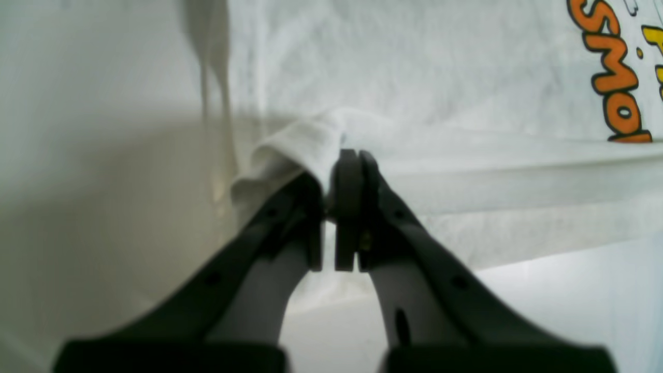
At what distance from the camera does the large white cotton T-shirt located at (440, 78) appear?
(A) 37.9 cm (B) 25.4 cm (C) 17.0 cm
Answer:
C
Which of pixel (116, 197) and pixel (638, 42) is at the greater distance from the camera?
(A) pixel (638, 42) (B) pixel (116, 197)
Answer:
A
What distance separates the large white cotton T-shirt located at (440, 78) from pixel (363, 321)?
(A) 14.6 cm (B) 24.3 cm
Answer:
A
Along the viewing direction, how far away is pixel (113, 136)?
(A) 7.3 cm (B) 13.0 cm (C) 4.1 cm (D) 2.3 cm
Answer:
B
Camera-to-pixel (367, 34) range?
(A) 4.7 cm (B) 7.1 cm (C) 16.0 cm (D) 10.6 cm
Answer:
C
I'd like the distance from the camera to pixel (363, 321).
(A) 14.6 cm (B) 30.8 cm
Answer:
A
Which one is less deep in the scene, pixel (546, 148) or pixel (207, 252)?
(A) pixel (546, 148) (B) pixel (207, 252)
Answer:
B
